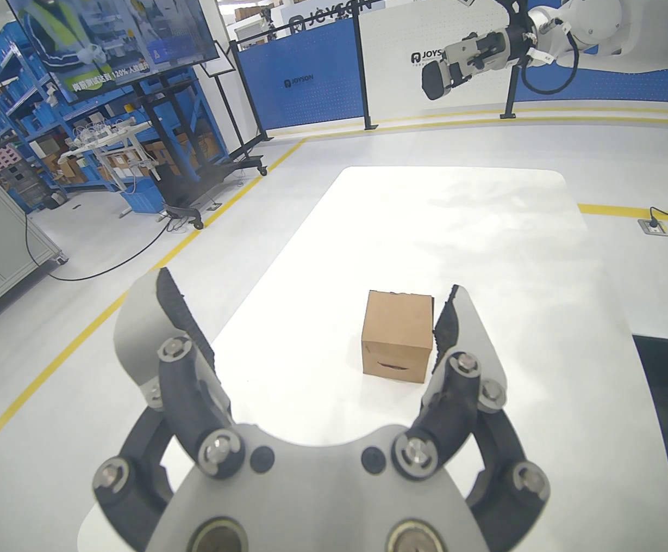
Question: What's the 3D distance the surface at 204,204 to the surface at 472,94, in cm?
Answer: The distance is about 284 centimeters.

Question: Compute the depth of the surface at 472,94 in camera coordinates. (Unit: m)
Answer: Estimated at 2.52 meters.

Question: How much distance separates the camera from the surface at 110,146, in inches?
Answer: That's 93 inches.

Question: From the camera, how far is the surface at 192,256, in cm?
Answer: The surface at 192,256 sits about 183 centimeters away.

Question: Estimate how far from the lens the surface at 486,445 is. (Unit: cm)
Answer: 7 centimeters, roughly.

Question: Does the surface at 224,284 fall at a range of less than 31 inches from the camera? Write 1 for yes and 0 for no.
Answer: 0

